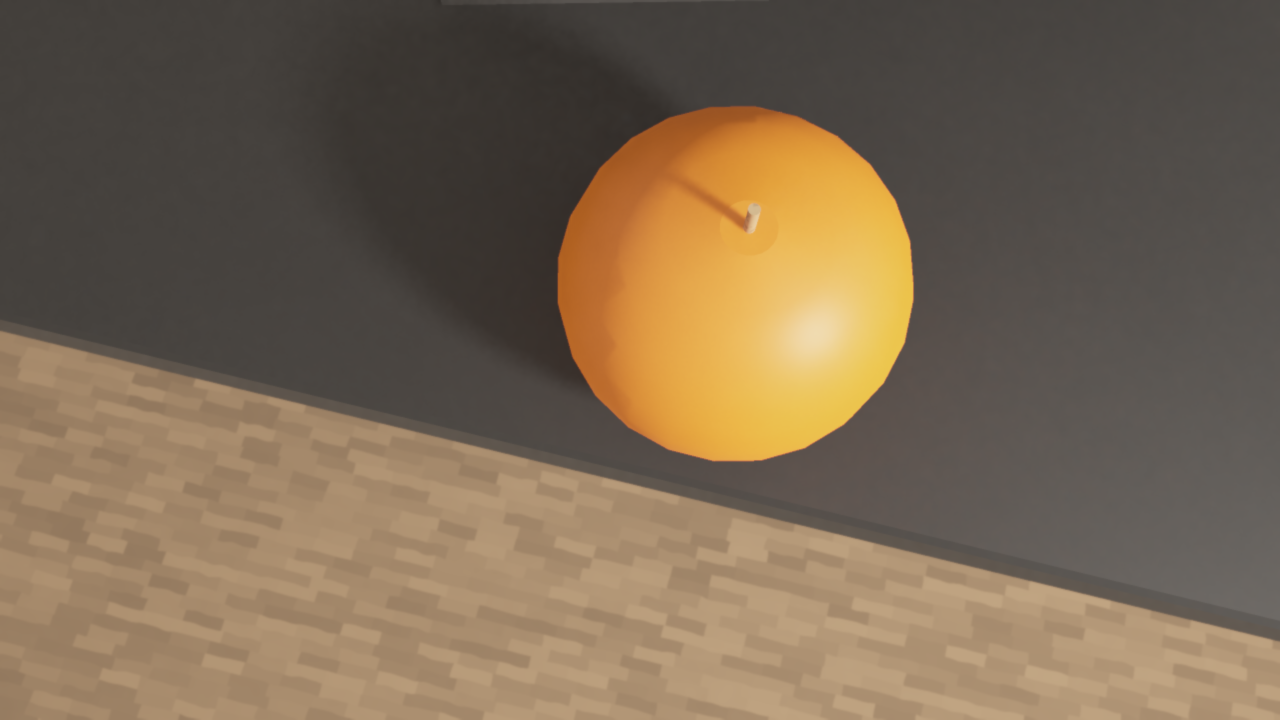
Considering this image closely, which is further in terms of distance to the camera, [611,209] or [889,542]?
[889,542]

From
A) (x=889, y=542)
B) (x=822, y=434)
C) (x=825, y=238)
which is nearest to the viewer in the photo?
(x=825, y=238)

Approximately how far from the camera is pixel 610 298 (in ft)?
0.746

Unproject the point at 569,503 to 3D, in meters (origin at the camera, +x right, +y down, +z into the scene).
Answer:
(-0.081, 0.165, 1.228)

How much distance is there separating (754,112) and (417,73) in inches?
4.74

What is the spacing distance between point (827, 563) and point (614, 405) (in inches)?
40.03

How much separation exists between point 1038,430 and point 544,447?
0.133 meters

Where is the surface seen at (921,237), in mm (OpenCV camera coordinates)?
(79, -34, 301)

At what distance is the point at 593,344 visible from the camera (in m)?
0.235

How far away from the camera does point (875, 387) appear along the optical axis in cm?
24.3

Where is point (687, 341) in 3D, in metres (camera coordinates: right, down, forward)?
(0.010, -0.004, 0.220)

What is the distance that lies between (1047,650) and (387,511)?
759mm

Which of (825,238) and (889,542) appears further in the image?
(889,542)

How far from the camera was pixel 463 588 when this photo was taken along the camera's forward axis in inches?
47.46

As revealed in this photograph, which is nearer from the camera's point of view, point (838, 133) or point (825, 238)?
point (825, 238)

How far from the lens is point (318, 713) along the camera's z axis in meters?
1.174

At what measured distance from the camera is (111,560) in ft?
3.978

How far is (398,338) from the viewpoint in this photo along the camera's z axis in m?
0.294

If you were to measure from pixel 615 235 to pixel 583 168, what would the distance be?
8.4 cm

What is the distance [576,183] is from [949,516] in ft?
0.451

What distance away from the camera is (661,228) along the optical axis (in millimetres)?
222

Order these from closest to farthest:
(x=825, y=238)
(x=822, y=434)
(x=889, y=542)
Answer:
(x=825, y=238) → (x=822, y=434) → (x=889, y=542)

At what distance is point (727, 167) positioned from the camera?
0.736 ft
